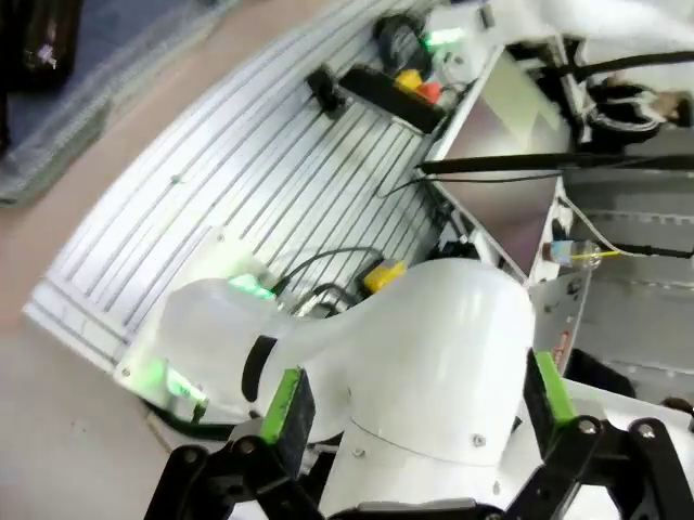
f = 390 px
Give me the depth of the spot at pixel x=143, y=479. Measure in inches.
42.7
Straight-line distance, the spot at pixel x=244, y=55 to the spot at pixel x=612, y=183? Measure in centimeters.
322.2
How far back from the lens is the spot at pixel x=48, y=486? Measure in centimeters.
83.8
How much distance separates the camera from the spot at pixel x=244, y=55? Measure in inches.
13.6
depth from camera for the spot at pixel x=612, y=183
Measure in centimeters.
262.0
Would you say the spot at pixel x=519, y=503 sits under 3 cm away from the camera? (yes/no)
No.
